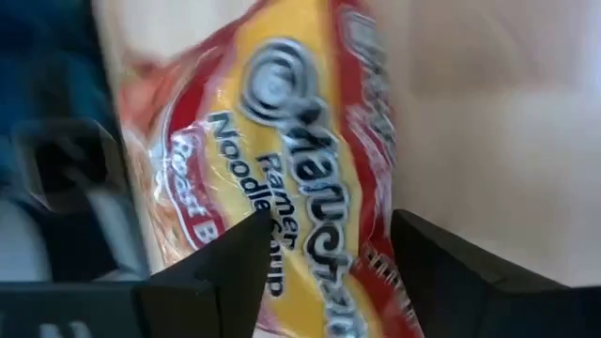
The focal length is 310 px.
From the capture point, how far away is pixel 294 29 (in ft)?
0.28

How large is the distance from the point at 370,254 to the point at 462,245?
0.03m

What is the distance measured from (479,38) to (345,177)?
5.8 cm

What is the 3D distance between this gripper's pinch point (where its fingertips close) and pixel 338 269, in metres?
0.02

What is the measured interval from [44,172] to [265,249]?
161mm

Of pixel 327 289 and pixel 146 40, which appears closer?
pixel 327 289

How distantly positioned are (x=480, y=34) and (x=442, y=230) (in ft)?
0.19

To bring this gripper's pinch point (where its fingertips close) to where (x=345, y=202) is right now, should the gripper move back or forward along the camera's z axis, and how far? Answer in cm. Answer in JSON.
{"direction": "back", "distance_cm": 2.0}

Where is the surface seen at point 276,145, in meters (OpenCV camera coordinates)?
(-0.009, -0.008, 0.092)

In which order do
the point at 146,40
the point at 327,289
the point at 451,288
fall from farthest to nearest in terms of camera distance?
the point at 146,40 > the point at 327,289 > the point at 451,288

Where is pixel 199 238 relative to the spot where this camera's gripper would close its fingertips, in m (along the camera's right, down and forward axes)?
(-0.049, 0.006, 0.000)

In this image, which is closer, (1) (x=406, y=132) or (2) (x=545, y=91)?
(2) (x=545, y=91)

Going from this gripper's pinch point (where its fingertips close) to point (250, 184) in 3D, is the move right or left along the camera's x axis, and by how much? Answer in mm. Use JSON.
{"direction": "left", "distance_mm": 28}

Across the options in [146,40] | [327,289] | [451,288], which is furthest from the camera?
[146,40]

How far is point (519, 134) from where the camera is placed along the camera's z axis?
90 millimetres

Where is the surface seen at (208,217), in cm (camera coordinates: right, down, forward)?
(-3.4, 1.6, 10.6)

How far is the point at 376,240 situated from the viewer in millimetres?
93

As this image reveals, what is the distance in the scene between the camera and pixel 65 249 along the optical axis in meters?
0.20

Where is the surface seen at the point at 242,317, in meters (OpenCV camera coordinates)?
(-0.015, 0.036, 0.073)

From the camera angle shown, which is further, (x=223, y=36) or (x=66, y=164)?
(x=66, y=164)

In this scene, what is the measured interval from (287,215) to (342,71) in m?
0.04

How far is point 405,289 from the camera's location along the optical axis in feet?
0.31

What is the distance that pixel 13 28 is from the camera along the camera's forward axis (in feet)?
0.56

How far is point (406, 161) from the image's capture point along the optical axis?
10.8 centimetres

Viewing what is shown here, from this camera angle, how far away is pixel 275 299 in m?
0.10

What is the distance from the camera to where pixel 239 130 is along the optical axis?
0.10 m

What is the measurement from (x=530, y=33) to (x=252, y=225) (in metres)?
0.10
